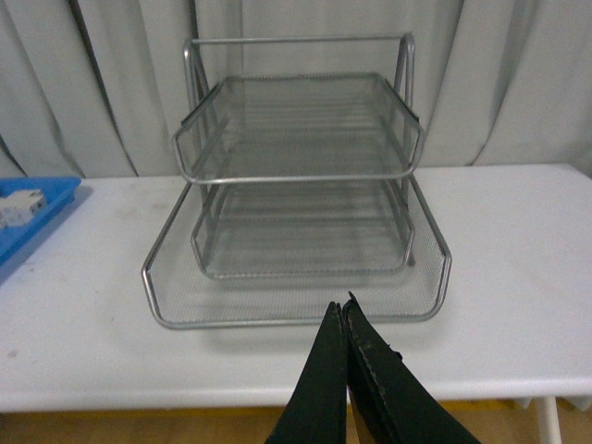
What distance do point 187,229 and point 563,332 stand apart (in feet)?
1.411

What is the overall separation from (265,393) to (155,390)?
0.352 ft

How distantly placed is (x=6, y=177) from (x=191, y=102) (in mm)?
516

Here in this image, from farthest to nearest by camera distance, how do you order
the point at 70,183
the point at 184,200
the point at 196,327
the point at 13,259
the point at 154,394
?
1. the point at 70,183
2. the point at 13,259
3. the point at 184,200
4. the point at 154,394
5. the point at 196,327

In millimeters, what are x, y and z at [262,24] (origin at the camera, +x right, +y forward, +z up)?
(-54, 577, 318)

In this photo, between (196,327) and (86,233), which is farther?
(86,233)

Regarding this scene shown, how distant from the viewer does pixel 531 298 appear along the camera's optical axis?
1.459 feet

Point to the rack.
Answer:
(297, 176)

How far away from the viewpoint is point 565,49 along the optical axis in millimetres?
586

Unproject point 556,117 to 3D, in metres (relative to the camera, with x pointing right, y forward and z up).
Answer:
(0.471, 0.661, 0.197)

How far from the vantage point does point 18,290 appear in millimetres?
482

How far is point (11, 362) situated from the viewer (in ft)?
1.281

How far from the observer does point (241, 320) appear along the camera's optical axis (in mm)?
301

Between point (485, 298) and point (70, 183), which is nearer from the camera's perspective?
point (485, 298)

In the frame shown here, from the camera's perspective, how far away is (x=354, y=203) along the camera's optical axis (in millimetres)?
629

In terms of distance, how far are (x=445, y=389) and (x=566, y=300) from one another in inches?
8.37

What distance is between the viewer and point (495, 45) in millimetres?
589

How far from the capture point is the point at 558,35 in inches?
22.55
